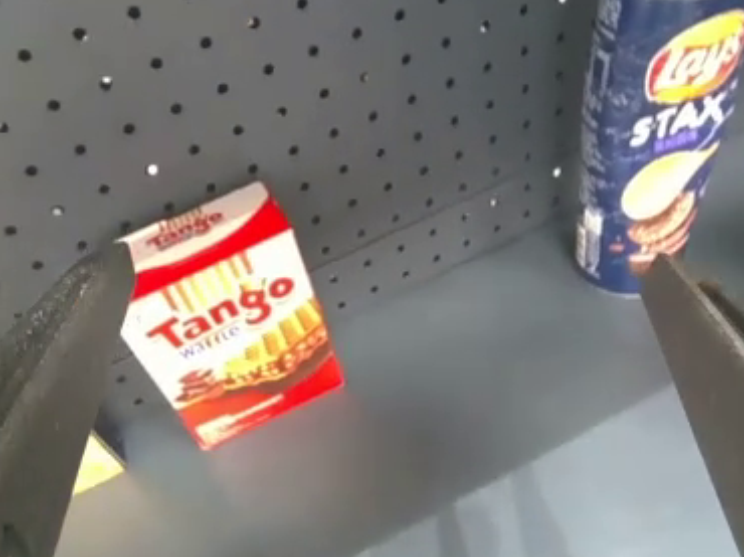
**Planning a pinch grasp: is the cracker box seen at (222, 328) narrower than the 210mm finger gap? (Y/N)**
Y

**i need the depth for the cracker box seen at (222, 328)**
About 355mm

